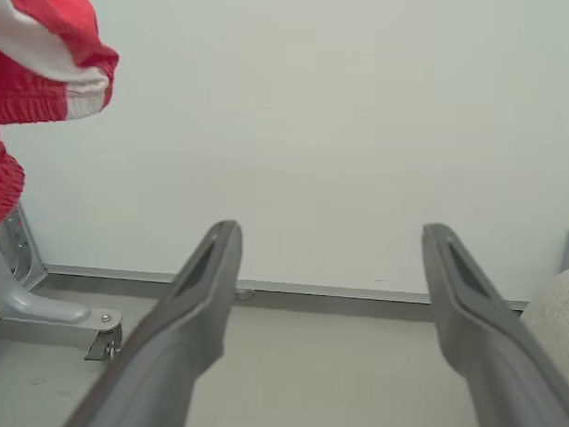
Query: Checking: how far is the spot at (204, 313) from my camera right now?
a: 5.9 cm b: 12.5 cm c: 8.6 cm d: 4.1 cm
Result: c
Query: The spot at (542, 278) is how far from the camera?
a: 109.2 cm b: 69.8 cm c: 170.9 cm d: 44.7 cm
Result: b
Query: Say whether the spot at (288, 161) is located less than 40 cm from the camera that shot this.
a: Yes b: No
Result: b
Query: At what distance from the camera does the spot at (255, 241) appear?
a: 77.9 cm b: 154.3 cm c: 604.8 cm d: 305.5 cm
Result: a
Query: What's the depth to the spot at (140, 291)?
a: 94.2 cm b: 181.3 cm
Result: a
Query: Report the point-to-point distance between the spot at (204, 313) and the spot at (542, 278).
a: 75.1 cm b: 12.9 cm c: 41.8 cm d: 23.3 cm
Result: a
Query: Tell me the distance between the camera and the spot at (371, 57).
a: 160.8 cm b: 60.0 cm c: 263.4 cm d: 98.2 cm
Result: b
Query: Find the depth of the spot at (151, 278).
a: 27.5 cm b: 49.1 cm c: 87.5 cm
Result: c
